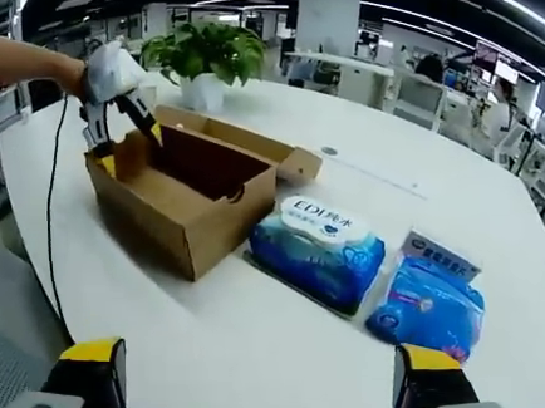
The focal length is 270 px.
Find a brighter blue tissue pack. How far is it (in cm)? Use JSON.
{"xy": [317, 247], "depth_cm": 27.0}
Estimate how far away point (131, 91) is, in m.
0.323
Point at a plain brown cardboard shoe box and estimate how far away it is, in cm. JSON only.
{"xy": [194, 197], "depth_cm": 42.0}
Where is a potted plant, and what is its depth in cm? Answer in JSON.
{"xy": [211, 55], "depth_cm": 63.8}
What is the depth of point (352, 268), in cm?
25.4
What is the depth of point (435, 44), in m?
3.892
